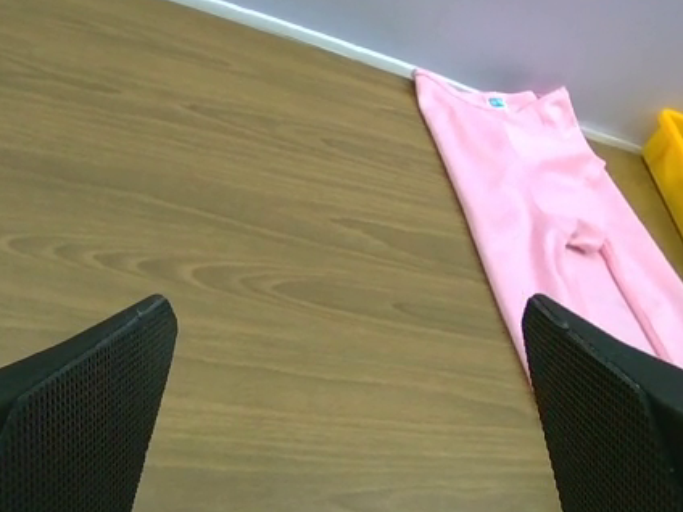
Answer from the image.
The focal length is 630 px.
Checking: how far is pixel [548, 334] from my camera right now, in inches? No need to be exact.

5 in

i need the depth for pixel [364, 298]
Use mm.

480 mm

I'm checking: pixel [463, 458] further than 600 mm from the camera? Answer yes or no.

No

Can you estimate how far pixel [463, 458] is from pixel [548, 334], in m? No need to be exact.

0.33 m

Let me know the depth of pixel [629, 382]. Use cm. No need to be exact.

9 cm

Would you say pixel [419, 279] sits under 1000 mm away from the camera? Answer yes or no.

Yes

